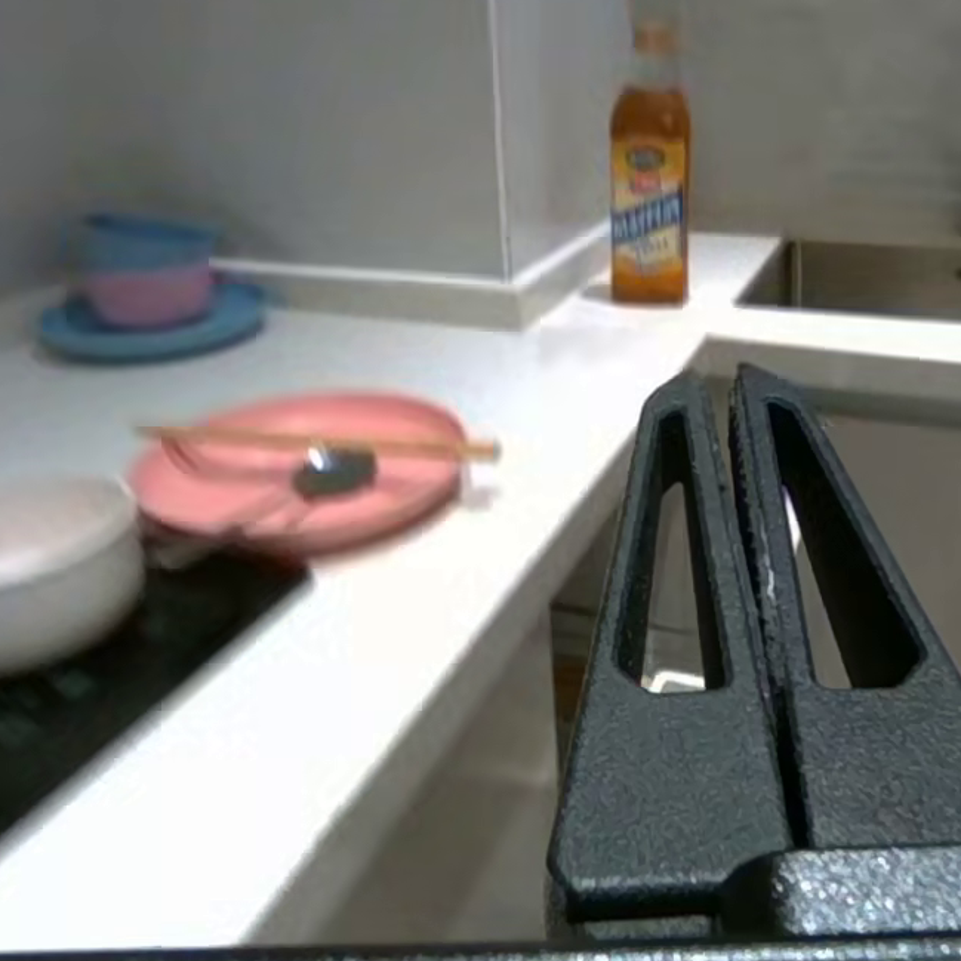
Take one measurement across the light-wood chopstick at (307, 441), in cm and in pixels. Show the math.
Physical span ~ 23.1 cm
Opposite edges: (138, 433), (500, 451)
Apparent span = sqrt((500 - 138)**2 + (451 - 433)**2) = 362 px
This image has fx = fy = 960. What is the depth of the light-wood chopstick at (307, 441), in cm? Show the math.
Depth = focal length * physical span / apparent span = 960 * 23.1 / 362 = 61.3 cm
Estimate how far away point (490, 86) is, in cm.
83.1
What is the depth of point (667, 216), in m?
0.924
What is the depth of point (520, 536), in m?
0.559
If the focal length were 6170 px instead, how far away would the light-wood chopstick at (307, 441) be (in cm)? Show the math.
Depth = focal length * physical span / apparent span = 6170 * 23.1 / 362 = 393.7 cm
